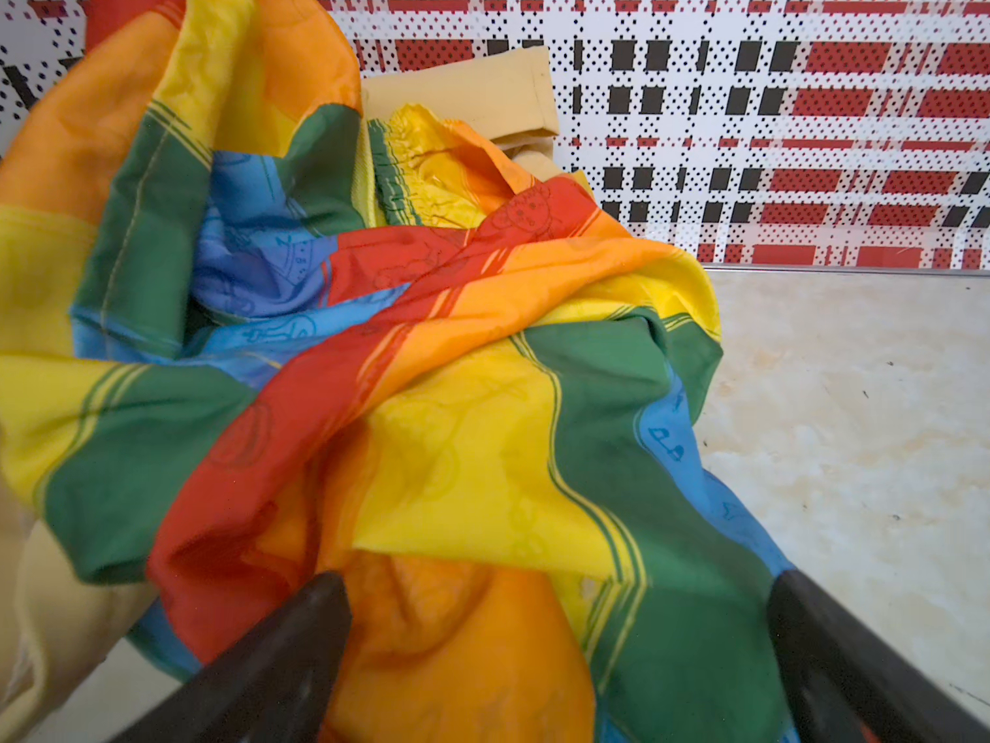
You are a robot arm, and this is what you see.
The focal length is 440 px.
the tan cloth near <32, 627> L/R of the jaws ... Left
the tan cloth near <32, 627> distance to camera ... 3 inches
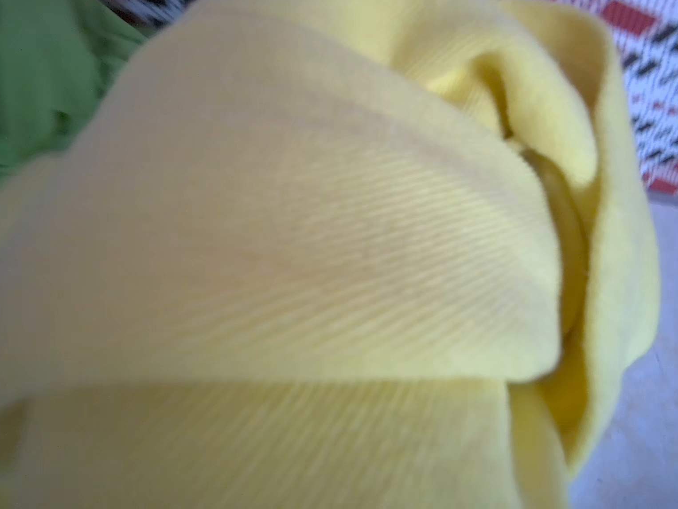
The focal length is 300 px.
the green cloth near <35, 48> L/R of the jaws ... Left
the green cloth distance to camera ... 7 inches
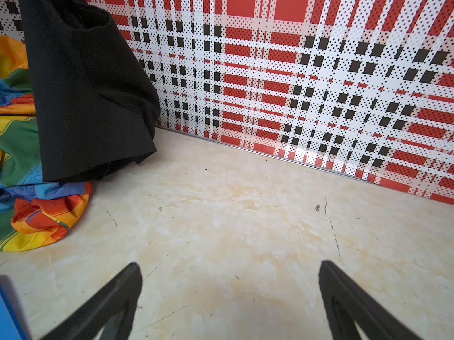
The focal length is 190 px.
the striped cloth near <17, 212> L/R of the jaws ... Left
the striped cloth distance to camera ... 11 inches
